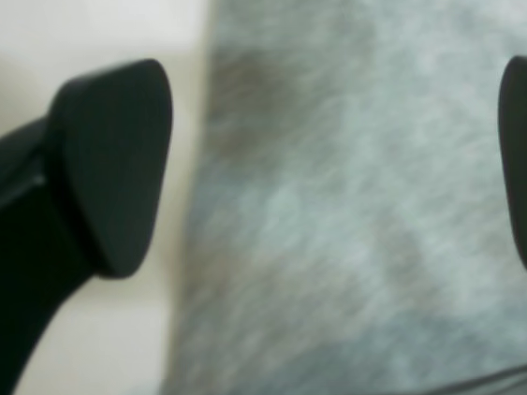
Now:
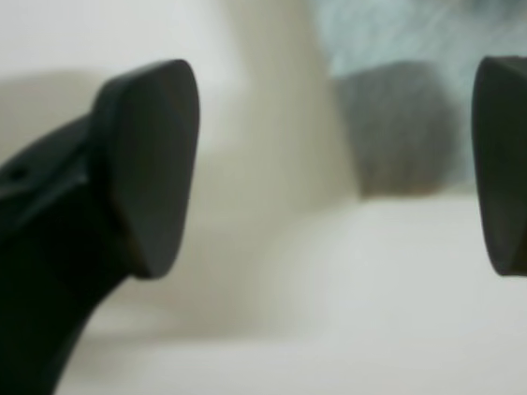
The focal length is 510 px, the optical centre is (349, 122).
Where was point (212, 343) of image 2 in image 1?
out of view
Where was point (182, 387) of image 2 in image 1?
out of view
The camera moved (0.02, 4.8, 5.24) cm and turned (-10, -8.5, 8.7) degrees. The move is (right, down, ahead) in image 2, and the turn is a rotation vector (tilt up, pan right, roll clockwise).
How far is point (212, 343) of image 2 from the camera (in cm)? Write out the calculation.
In image 1: out of view, so can't triangulate
Estimated depth ≈ 15.9 cm
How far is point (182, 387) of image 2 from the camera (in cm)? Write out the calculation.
In image 1: out of view, so can't triangulate
Estimated depth ≈ 16.6 cm
